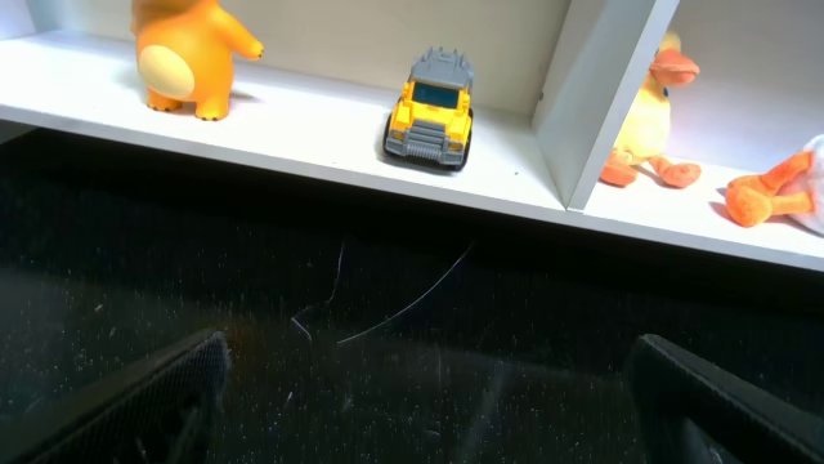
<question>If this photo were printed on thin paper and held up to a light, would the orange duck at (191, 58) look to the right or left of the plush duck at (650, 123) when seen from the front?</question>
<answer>Left</answer>
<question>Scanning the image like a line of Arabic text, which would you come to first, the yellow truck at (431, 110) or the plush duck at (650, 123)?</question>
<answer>The plush duck</answer>
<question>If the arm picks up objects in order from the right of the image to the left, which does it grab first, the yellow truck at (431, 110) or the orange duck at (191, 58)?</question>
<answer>The yellow truck</answer>
